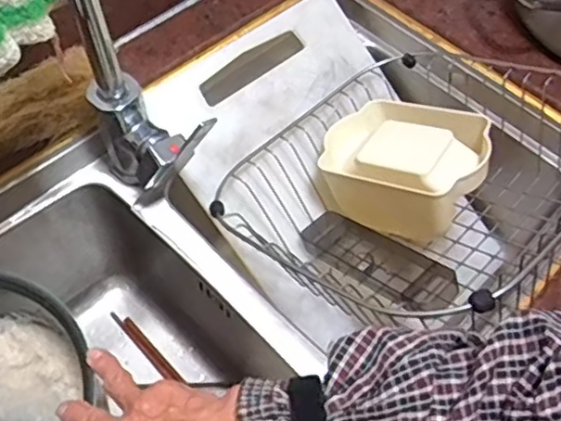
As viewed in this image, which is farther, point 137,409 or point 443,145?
point 443,145

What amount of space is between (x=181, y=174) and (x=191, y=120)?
59 millimetres

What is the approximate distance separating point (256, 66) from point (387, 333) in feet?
1.367

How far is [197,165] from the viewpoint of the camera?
659mm

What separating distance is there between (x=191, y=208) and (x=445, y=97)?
314 millimetres

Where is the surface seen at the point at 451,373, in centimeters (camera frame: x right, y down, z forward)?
(9.8, 9.3, 36.3)

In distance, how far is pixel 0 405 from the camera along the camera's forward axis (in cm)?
58.3

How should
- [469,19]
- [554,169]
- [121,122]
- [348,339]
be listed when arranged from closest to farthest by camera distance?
[348,339], [121,122], [554,169], [469,19]

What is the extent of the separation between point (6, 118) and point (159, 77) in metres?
0.161

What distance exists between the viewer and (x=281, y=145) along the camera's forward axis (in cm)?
68.2

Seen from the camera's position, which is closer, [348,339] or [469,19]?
[348,339]

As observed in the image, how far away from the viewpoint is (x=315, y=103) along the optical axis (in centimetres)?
71.5

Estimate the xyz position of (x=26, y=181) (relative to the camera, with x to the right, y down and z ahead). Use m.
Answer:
(-0.254, -0.031, 0.656)

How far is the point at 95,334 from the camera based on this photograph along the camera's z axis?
2.542ft

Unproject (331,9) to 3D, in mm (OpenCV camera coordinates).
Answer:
(62, -243, 753)

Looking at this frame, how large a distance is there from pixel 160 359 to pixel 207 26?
0.385m

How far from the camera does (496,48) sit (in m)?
0.694

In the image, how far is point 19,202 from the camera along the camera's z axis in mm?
659

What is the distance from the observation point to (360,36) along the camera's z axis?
76.2 cm

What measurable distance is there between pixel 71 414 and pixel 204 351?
28.9 centimetres

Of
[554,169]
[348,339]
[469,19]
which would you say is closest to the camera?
[348,339]

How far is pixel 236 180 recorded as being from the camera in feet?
2.178

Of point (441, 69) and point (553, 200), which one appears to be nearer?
point (553, 200)
